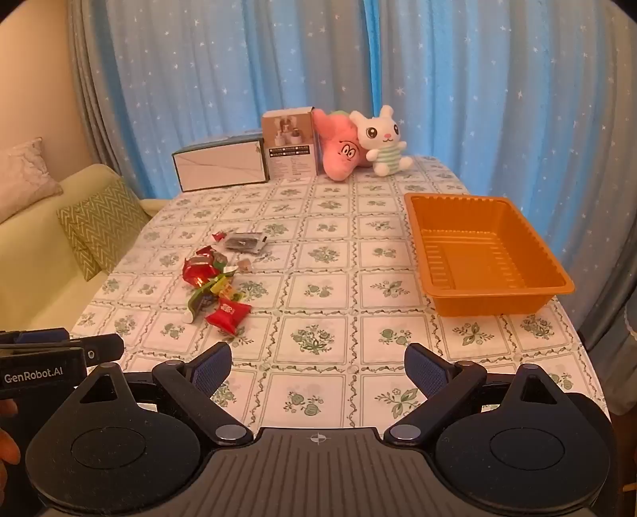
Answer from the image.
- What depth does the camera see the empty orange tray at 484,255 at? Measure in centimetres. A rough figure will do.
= 45
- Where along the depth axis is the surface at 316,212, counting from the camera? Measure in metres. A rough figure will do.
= 0.62
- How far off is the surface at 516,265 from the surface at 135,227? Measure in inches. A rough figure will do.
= 58
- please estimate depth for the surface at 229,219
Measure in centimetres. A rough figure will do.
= 64
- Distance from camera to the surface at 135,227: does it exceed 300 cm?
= no
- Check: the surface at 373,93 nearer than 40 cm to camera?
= no
